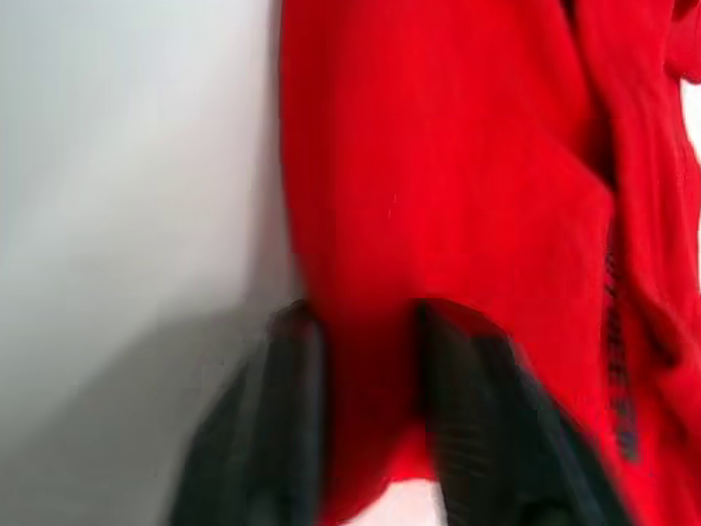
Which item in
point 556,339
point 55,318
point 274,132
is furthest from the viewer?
point 556,339

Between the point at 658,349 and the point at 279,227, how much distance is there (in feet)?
0.448

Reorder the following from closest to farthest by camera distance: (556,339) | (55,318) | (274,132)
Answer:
1. (55,318)
2. (274,132)
3. (556,339)

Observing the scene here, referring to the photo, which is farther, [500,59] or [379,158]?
[500,59]

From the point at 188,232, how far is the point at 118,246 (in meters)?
0.011

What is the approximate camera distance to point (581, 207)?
0.147m

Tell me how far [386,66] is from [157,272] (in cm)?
5.4

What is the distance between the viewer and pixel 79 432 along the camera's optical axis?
73 mm

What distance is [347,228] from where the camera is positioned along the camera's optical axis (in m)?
0.092

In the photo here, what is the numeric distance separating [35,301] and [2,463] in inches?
0.83

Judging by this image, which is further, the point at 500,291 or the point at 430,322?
the point at 500,291

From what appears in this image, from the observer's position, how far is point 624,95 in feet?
0.550

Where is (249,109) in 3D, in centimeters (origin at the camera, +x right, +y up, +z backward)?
(-1.8, 2.7, -9.6)

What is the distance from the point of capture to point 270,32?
0.102m

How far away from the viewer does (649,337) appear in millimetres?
171

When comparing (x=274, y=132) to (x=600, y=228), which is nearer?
(x=274, y=132)

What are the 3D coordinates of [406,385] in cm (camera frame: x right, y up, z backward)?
(0.9, -2.0, -9.0)

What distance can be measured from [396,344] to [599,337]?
0.293 ft

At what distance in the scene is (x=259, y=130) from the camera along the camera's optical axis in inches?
3.81

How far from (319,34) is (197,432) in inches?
2.77

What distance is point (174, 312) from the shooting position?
84 millimetres

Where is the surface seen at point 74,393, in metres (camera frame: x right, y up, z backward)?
(-0.038, -0.018, -0.074)

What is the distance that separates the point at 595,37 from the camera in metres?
0.167
